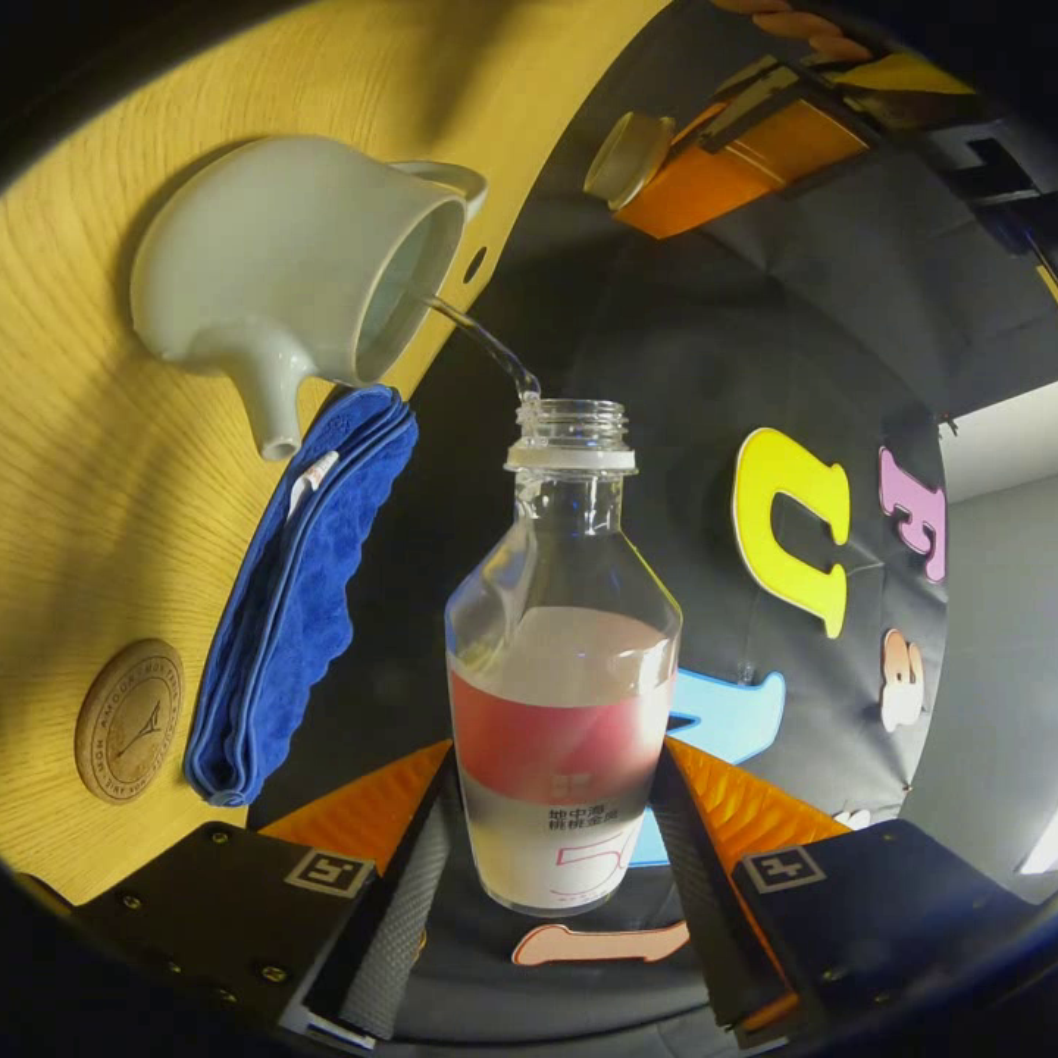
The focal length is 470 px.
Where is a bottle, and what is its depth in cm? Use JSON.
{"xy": [559, 612], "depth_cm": 9.3}
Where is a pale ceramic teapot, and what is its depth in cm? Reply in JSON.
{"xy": [297, 247], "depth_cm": 6.7}
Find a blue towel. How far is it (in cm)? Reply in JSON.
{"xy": [285, 634], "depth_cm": 23.3}
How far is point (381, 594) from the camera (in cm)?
45.7
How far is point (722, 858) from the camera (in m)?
0.068
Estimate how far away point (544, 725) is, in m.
0.089
